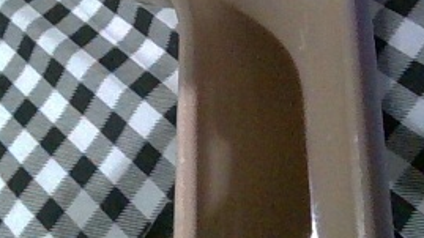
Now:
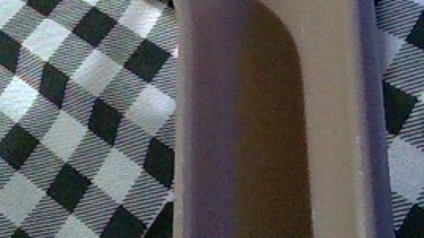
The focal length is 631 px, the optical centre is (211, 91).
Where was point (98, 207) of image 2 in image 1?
hidden
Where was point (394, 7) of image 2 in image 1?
out of view
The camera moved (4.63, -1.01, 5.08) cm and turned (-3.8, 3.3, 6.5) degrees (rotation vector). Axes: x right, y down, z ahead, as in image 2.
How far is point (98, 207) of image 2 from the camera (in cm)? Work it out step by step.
Same point in image 1: hidden, so can't triangulate
Estimated depth: about 16.3 cm
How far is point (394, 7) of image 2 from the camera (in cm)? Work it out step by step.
Same point in image 1: out of view, so can't triangulate
Estimated depth: about 15.3 cm
